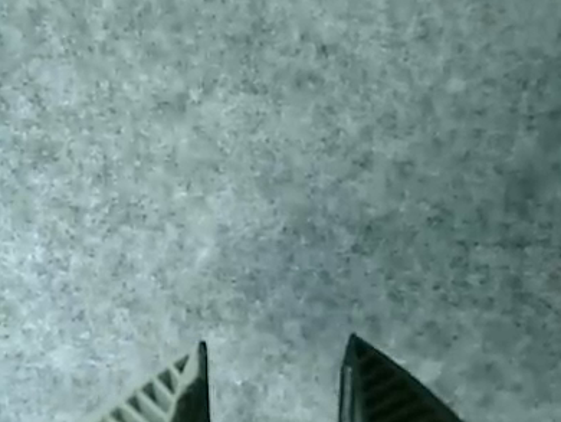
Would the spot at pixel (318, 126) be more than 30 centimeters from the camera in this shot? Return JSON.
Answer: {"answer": false}
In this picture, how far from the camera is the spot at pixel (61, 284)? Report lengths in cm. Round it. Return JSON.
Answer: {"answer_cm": 15}
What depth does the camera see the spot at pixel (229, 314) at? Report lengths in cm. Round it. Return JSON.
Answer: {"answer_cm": 15}
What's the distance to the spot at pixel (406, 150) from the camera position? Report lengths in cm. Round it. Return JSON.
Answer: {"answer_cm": 14}
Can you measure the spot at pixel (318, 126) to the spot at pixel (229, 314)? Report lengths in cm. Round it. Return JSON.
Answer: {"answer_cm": 5}
